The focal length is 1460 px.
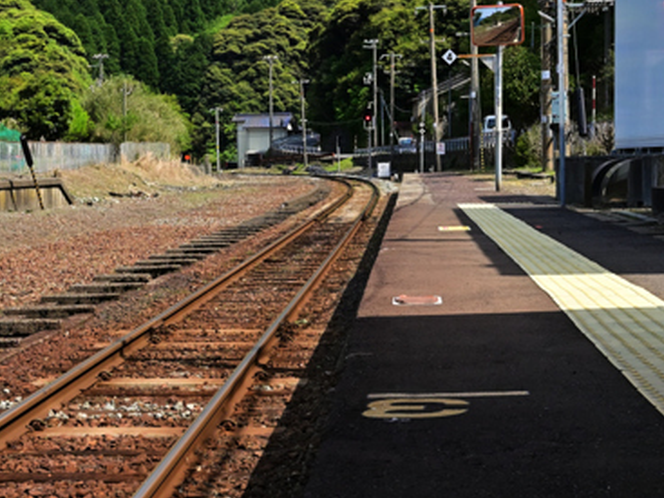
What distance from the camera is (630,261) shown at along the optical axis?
17794mm

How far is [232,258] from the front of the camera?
2157 centimetres

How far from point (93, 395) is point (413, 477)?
11.4 feet

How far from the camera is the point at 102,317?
45.3 ft

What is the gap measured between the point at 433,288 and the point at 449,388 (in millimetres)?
6086

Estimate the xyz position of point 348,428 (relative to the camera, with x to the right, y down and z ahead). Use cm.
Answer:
(9, 96, 781)

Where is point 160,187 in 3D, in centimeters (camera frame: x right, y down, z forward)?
(-704, -250, 5975)

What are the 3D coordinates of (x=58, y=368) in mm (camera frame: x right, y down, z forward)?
(-2004, 875, 10617)

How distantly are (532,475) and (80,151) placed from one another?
57828 millimetres

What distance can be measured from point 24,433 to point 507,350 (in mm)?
3838

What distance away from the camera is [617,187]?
34.6 m

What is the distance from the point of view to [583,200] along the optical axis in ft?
111

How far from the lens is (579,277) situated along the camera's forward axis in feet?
52.1

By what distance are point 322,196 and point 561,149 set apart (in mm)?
16132

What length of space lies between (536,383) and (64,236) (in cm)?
2100

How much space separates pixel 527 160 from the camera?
218 ft

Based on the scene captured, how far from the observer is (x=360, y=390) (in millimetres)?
9064

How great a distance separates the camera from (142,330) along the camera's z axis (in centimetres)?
1217

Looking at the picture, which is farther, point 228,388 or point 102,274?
point 102,274
